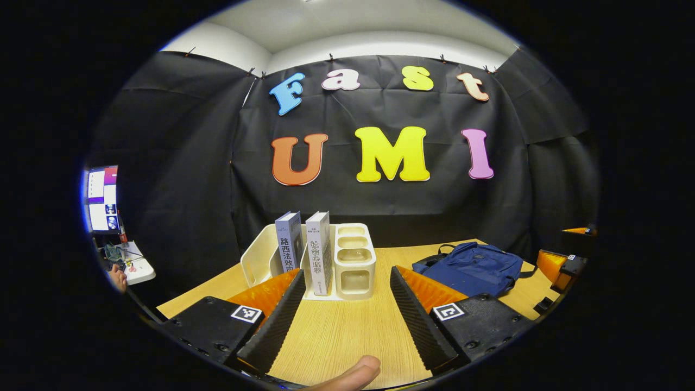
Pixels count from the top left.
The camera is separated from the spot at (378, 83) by 74 centimetres.
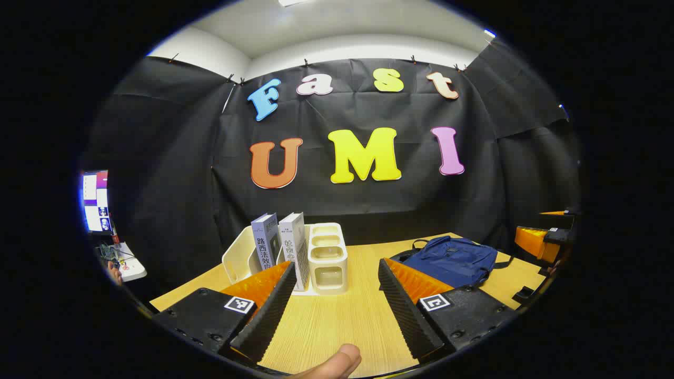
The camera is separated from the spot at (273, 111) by 83 centimetres.
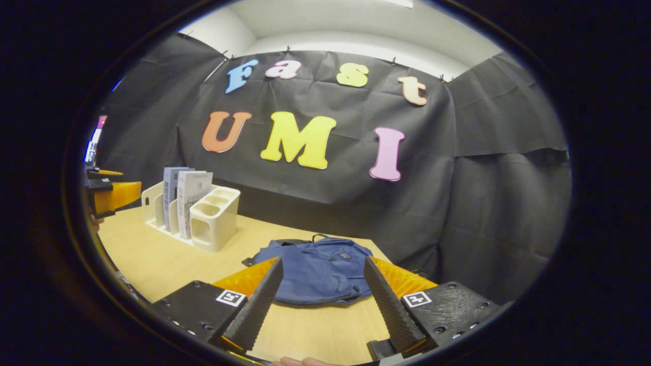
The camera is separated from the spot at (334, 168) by 82 centimetres.
